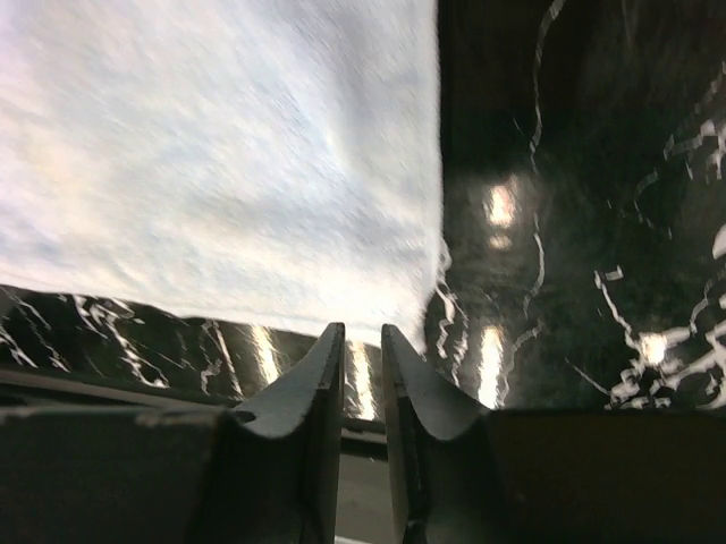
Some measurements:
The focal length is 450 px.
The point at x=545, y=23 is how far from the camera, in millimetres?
Depth: 146 mm.
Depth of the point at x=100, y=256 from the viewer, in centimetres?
The point at x=100, y=256 sits about 26.5 cm away.
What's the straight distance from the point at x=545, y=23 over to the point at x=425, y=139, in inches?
They're about 2.2 in apart.
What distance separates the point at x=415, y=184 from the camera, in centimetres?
18.9 cm.
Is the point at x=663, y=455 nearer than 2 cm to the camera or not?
No.
